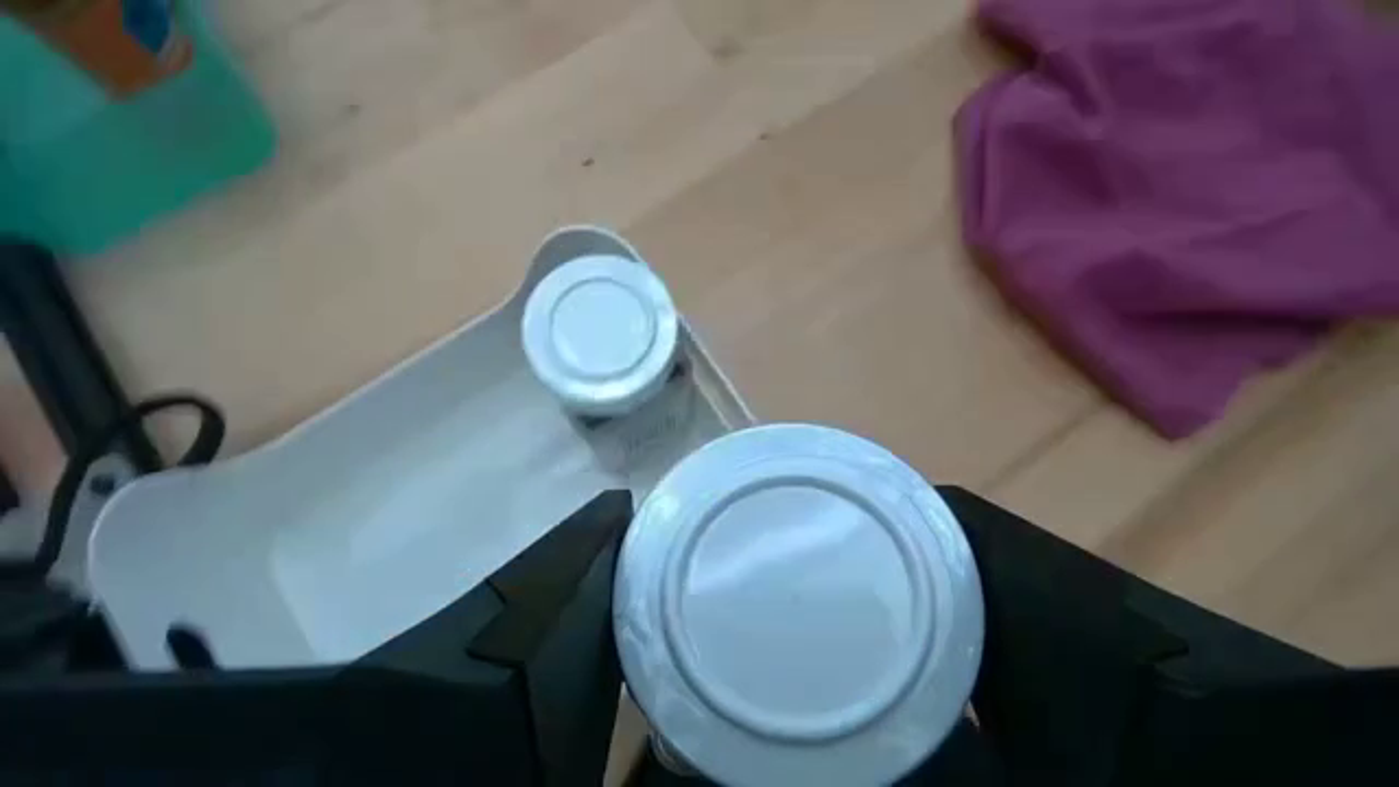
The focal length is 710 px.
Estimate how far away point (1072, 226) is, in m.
0.31
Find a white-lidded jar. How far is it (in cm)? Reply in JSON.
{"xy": [798, 580], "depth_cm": 8.5}
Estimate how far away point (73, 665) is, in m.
0.17
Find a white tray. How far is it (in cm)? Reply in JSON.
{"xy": [328, 545], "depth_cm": 29.3}
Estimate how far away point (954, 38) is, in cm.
35.4
